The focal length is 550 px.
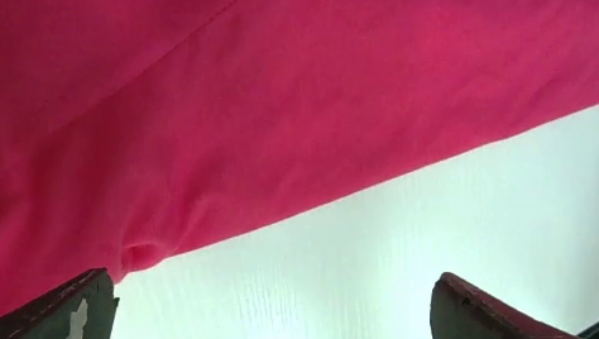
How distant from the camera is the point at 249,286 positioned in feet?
0.828

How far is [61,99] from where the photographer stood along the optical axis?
0.586ft

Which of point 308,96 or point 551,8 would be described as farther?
point 551,8

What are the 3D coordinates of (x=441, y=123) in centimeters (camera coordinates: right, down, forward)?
(7.0, -2.2, 27.7)

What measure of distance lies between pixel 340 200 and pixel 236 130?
0.070 meters

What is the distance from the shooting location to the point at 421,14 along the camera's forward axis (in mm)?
249

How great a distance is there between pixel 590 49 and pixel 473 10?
3.92 inches

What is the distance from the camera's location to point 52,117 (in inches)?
7.04

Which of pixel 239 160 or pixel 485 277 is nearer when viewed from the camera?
pixel 239 160

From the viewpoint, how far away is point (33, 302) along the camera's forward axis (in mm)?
113

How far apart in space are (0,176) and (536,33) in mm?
258

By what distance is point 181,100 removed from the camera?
0.202 m

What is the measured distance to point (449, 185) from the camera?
0.299m

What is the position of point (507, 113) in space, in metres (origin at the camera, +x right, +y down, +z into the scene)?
(0.110, -0.029, 0.300)

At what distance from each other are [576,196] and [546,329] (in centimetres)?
29.4

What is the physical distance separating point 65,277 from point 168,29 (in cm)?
9.5

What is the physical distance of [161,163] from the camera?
0.671 feet

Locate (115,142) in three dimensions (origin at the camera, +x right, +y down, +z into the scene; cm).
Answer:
(-6.5, -0.9, 19.1)

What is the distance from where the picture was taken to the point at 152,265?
8.30 inches

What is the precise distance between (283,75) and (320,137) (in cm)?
3.4

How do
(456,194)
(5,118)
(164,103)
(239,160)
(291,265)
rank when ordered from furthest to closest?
(456,194)
(291,265)
(239,160)
(164,103)
(5,118)

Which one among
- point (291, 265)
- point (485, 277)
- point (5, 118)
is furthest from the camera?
point (485, 277)

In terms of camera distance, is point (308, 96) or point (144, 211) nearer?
point (144, 211)
